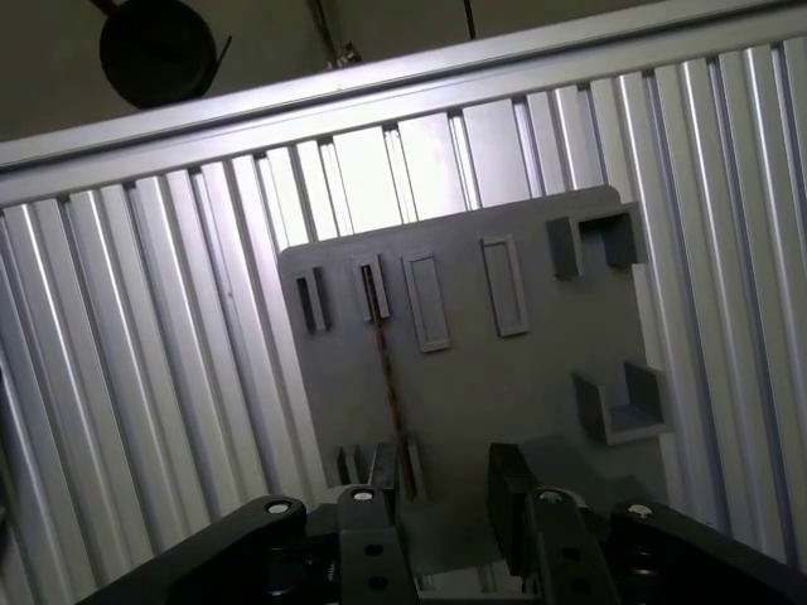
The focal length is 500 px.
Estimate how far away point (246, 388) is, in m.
0.31
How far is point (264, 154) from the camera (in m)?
0.30
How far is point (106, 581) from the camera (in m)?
0.31
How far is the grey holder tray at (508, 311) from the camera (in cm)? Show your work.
Actual span ≈ 20.4 cm
Edges: (313, 420), (643, 354)
Apparent span = √((643 - 313)² + (420 - 354)²) = 337 px
Depth = focal length × actual span / apparent span = 500 × 20.4 / 337 = 30.3 cm
